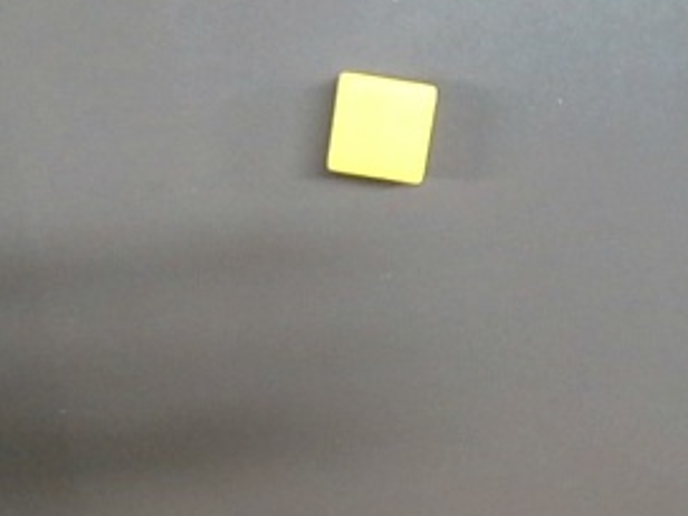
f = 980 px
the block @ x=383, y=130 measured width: 5.5 centimeters
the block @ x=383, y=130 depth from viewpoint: 51.1 centimeters
